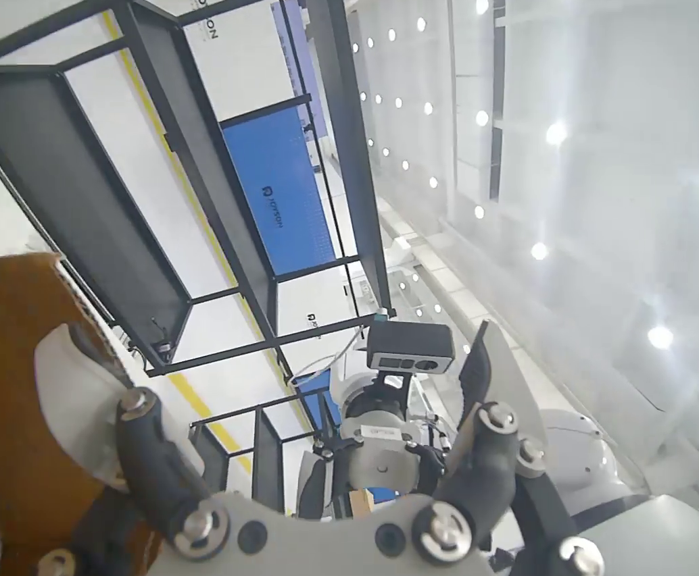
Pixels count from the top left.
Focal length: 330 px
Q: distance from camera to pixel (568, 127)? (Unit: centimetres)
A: 433.6 cm.
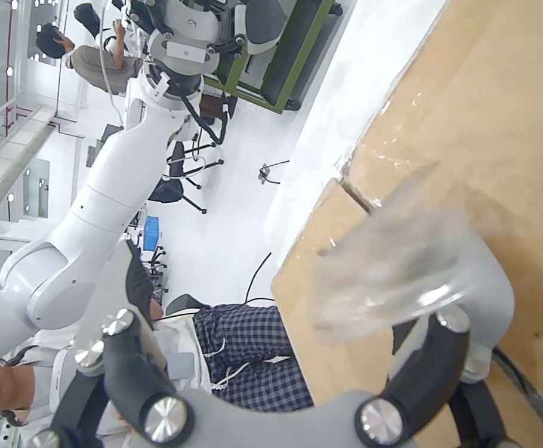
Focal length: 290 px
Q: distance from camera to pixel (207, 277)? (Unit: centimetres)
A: 271.4 cm.
